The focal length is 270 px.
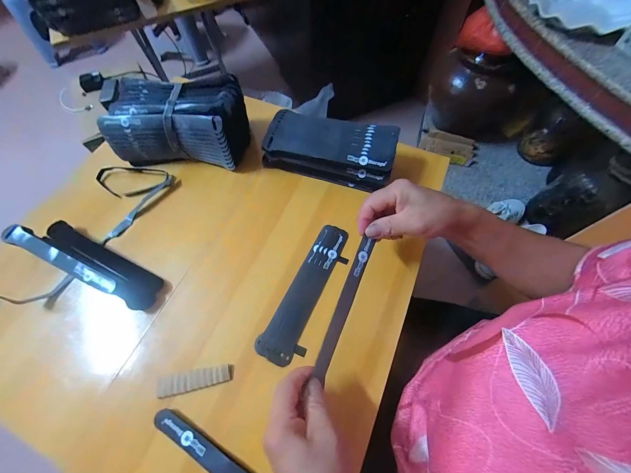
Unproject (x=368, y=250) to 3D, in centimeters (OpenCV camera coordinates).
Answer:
(6.1, 1.6, 31.3)

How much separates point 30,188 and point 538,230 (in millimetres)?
2626

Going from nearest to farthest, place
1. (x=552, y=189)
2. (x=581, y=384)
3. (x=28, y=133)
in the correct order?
(x=581, y=384)
(x=552, y=189)
(x=28, y=133)

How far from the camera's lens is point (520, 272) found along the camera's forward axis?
12.89 inches

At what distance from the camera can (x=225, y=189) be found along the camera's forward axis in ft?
1.504

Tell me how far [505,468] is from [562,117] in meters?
1.023

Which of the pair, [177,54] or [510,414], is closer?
[510,414]

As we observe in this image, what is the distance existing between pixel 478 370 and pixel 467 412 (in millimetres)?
35

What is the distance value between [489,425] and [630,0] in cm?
74.4

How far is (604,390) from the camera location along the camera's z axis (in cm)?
17.1

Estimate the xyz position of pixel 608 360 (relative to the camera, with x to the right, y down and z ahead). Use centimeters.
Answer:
(19.1, 8.0, 17.7)

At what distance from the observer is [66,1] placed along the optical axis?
23.72 inches

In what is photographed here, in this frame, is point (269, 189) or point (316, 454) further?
point (269, 189)

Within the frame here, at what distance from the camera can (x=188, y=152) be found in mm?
443

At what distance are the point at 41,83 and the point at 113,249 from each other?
6.248ft

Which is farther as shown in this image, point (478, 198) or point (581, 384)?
point (478, 198)

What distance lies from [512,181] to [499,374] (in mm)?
943

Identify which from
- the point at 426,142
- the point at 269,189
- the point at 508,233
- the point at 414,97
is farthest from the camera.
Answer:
the point at 414,97

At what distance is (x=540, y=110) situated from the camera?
2.972ft

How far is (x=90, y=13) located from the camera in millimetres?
636

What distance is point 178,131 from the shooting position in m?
0.411

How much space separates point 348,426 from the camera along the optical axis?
304 millimetres

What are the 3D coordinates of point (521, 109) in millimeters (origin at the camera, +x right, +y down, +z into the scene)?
(698, -435, 916)
